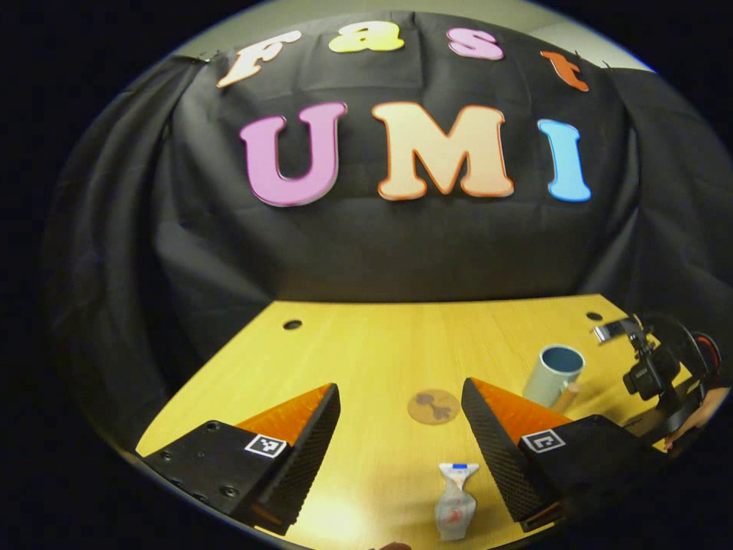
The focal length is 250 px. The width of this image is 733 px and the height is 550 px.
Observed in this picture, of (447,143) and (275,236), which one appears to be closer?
(447,143)

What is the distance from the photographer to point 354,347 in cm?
49.9

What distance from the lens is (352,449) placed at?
0.255 metres

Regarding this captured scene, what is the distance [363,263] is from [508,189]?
1.450ft

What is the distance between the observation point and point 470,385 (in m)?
0.126

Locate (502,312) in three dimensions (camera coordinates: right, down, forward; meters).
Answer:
(0.358, 0.112, 0.570)

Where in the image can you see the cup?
(555, 375)

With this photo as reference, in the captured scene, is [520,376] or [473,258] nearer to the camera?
[520,376]

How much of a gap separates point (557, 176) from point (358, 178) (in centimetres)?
53.6

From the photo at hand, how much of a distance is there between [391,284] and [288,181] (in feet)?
1.371

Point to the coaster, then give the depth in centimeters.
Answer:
[434, 406], 31.5 centimeters

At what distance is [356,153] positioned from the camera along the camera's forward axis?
52.4 cm

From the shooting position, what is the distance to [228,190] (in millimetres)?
579

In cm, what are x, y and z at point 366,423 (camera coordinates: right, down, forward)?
(-0.9, 25.0, 30.2)

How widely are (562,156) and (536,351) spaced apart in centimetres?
58.8

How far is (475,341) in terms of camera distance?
47.3cm

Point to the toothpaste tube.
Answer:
[456,500]

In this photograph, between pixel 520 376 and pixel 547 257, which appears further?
pixel 547 257

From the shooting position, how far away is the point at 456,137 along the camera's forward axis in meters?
0.477

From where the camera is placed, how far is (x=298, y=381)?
0.401 m
